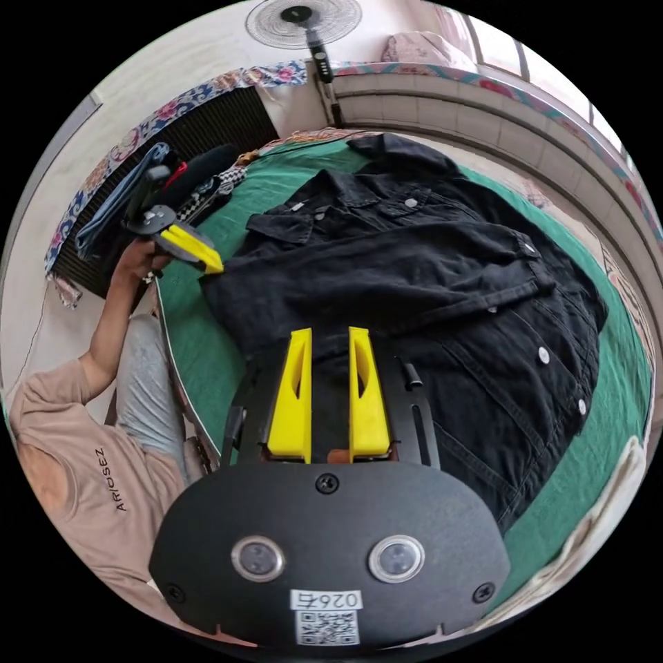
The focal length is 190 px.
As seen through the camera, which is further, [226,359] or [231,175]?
[231,175]

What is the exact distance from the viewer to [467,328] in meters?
0.309

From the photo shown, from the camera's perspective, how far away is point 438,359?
0.314 meters

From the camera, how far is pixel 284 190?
2.212 feet

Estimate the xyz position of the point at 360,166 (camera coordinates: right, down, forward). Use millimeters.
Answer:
(126, -705, 602)

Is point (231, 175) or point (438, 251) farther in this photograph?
point (231, 175)

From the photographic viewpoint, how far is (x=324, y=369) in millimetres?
355

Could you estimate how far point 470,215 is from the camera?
0.380 metres

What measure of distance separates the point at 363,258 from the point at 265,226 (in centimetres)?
34.5

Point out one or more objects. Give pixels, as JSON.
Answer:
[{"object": "standing fan", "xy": [304, 21]}]

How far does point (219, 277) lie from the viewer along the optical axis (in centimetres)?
49.2

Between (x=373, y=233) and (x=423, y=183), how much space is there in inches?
12.05

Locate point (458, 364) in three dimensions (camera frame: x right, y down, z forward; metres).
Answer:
(0.232, 0.046, 0.301)

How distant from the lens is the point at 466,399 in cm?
28.1

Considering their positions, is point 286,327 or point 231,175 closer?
point 286,327

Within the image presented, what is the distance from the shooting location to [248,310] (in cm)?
43.5

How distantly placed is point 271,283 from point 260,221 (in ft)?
0.893

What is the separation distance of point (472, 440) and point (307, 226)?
0.631 m
